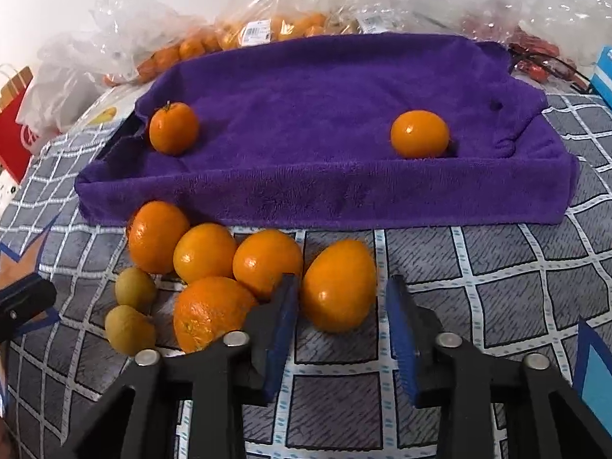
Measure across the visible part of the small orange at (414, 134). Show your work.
Real size ≈ 3.6 cm
Edges: (390, 134), (449, 134)
Apparent size = 449 - 390 = 59 px
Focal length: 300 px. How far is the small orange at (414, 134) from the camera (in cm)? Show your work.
Distance from the camera = focal length · real size / apparent size = 300 · 3.6 / 59 = 18.3 cm
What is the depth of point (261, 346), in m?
0.075
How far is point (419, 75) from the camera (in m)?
0.261
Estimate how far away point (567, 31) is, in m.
0.273
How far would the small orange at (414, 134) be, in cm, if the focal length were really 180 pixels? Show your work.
Distance from the camera = focal length · real size / apparent size = 180 · 3.6 / 59 = 11.0 cm
